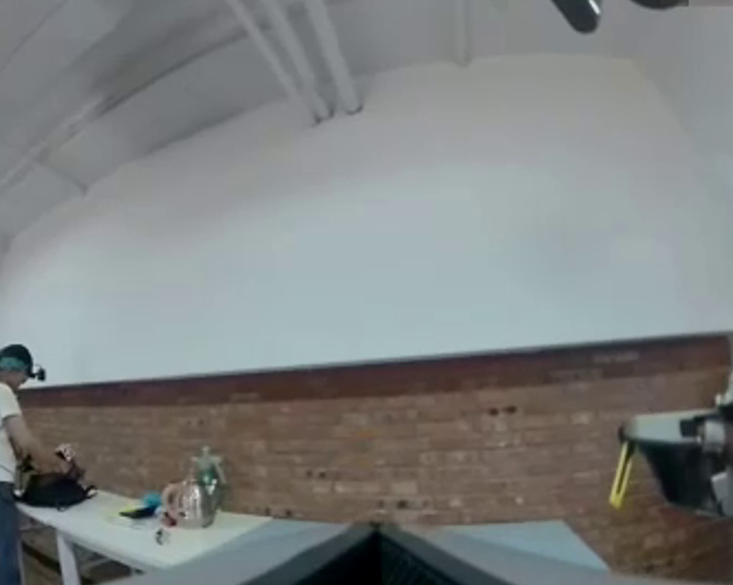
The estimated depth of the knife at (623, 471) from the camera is 0.30 m.
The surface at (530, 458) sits 1.07 m from the camera.
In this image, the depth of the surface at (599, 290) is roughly 1.11 m.
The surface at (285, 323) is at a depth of 1.37 m.
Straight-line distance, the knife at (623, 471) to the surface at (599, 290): 1.01 m.
